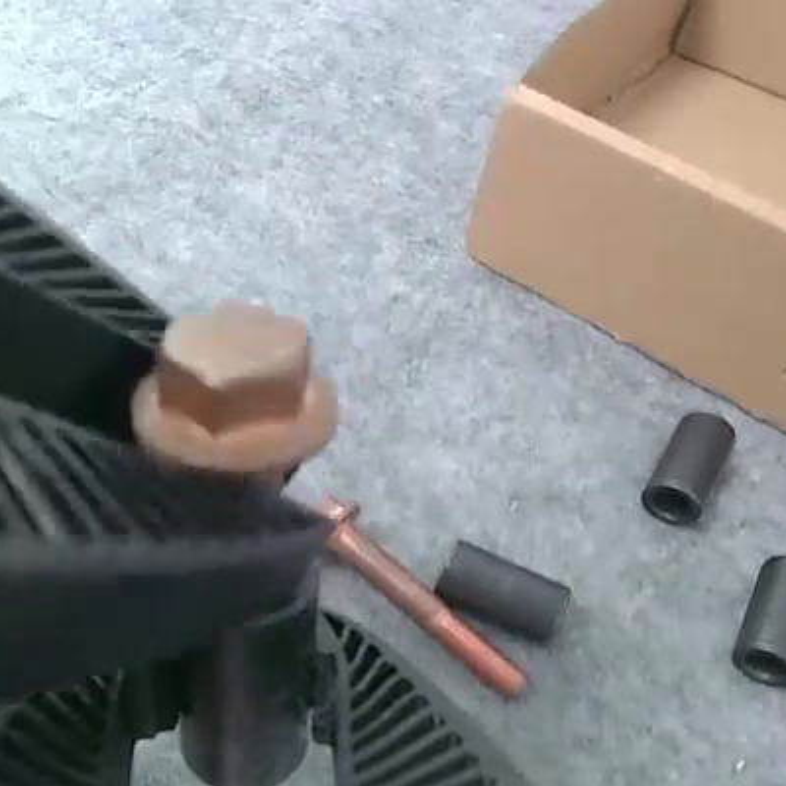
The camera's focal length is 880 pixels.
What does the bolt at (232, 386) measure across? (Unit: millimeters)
17 mm
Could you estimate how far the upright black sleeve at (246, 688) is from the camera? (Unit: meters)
0.115 m
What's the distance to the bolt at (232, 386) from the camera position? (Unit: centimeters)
7.4 cm
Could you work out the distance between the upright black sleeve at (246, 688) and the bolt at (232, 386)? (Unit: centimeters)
5.4 cm
